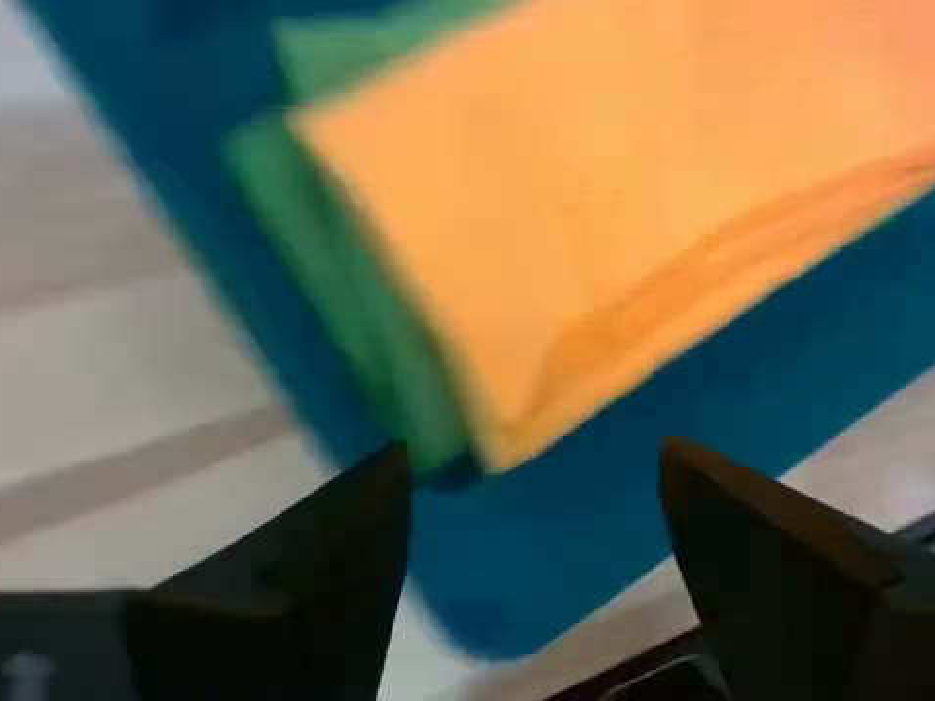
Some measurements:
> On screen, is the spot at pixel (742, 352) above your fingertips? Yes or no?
Yes.
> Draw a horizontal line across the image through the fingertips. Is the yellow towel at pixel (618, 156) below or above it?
The yellow towel at pixel (618, 156) appears above the fingertips in the image.
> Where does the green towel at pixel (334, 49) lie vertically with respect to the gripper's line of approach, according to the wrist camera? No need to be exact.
Looking through the wrist camera, the vertical separation between the gripper's forward line and the green towel at pixel (334, 49) is 72mm up.
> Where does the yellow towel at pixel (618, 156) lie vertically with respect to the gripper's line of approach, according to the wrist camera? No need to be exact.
Looking through the wrist camera, the vertical separation between the gripper's forward line and the yellow towel at pixel (618, 156) is 49mm up.
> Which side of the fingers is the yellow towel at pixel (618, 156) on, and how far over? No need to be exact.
Measured left/right from the fingertips, the yellow towel at pixel (618, 156) sits 23mm to the right.
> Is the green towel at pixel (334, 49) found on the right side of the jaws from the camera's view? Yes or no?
no
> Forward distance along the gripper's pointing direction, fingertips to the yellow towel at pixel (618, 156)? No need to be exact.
To be level with the yellow towel at pixel (618, 156), the gripper must still advance 59mm.
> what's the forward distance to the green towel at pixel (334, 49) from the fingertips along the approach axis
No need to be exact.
Looking down the gripper's axis, the fingertips are behind the green towel at pixel (334, 49) by 60mm.
